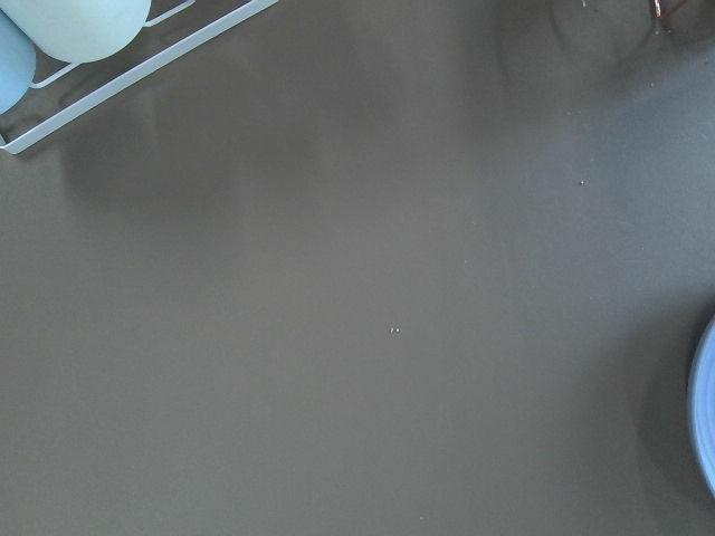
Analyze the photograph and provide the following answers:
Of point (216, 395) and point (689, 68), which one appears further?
point (689, 68)

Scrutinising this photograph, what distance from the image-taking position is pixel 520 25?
385mm

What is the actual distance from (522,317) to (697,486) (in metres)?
0.173

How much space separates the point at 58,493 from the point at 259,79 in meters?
0.316

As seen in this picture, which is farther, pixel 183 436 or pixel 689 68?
pixel 689 68

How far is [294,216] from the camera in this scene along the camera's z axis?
36.7cm

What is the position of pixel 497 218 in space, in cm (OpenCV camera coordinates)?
(10.0, -3.8, 37.4)

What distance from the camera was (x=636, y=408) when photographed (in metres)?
0.369

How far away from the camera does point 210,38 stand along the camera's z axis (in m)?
0.373

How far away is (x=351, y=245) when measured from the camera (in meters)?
0.368

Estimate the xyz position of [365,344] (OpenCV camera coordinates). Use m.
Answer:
(0.005, 0.051, 0.363)

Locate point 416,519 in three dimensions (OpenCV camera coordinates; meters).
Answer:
(0.040, 0.171, 0.356)

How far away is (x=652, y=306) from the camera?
37.4 cm

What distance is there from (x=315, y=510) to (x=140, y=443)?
0.417 feet

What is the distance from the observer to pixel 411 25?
15.00 inches

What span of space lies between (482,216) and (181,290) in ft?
0.716

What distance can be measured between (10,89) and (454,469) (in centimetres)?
35.6

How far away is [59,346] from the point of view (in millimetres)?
353

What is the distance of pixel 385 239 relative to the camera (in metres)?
0.369

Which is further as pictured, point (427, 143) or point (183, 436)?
point (427, 143)

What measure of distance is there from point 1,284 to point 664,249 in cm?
46.8
